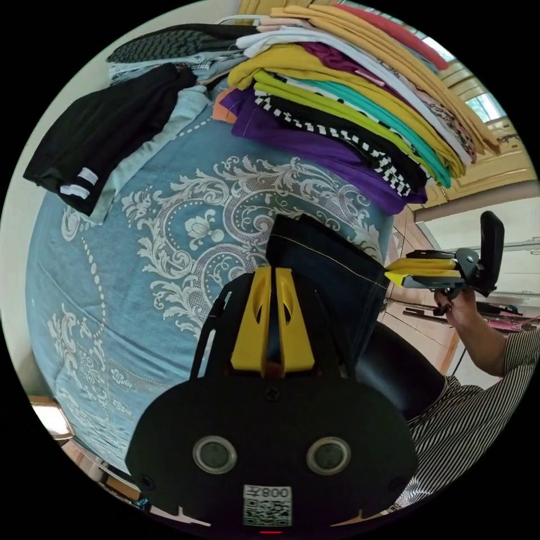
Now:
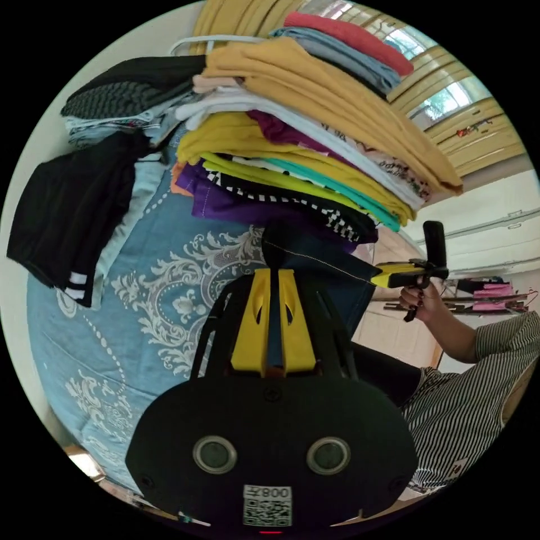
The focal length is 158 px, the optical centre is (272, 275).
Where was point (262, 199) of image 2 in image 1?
[311, 129]
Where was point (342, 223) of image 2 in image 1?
[393, 170]
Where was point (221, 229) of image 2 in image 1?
[260, 155]
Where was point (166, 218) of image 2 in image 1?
[200, 140]
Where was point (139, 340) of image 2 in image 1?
[133, 266]
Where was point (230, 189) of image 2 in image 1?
[278, 113]
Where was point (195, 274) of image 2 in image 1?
[220, 194]
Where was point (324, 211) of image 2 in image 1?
[375, 152]
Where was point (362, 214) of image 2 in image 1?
[414, 163]
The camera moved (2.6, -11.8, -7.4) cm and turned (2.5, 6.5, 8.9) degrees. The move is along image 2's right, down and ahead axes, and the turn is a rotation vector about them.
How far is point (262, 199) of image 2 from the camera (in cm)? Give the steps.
Same point in image 1: (311, 129)
Lens distortion: too large to triangulate
Depth ≈ 31.3 cm
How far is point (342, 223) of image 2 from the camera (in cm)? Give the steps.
Same point in image 1: (393, 170)
Lens distortion: too large to triangulate
Depth ≈ 32.8 cm
